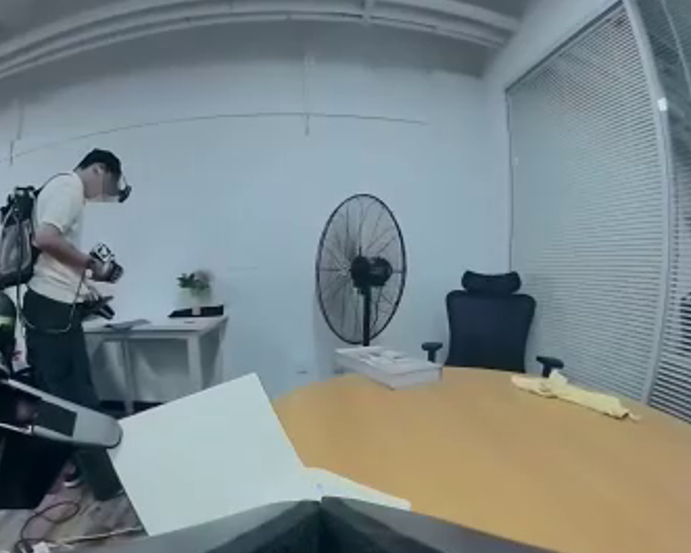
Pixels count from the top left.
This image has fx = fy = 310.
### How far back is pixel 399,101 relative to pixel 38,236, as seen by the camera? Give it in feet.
~4 ft

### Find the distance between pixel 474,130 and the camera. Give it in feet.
~7 ft

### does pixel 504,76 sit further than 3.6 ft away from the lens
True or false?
True

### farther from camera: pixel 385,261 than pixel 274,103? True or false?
False

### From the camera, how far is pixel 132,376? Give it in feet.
~7 ft

